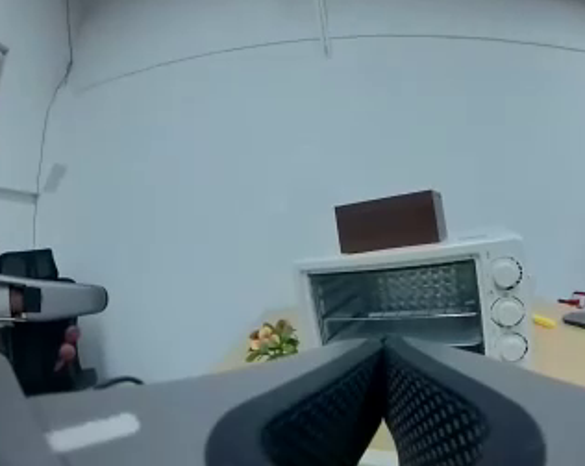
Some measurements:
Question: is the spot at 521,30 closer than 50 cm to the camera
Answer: no

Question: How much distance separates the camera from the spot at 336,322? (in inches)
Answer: 23.5 in

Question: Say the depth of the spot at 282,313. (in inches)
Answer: 50.4 in

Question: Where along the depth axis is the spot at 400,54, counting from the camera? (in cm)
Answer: 129.8 cm

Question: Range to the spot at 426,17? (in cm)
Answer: 126.7 cm

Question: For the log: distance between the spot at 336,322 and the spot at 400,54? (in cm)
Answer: 146.7 cm

